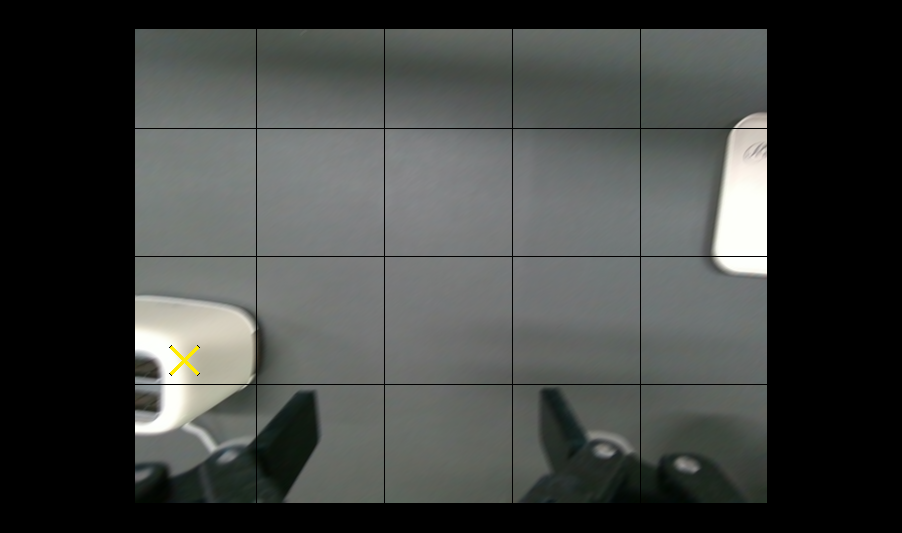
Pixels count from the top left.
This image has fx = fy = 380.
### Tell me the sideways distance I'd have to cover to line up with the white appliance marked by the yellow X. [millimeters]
left 310

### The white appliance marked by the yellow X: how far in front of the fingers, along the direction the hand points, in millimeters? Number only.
281

